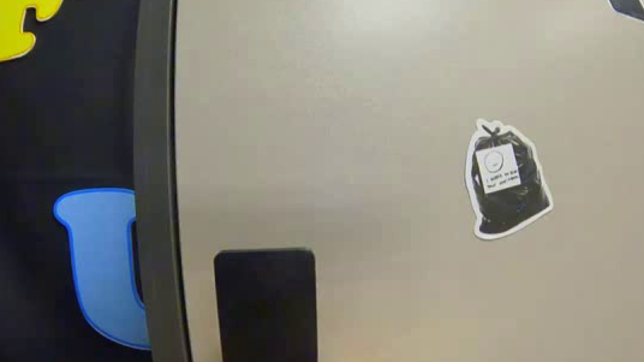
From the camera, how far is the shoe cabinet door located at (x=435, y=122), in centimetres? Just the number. 14.6
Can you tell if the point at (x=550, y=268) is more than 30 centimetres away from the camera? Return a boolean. false
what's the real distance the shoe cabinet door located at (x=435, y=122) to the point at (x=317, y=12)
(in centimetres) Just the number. 6.8
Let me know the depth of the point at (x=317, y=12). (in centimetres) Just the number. 14.6
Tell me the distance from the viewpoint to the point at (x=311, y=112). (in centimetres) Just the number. 14.4
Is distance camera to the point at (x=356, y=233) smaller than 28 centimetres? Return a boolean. true
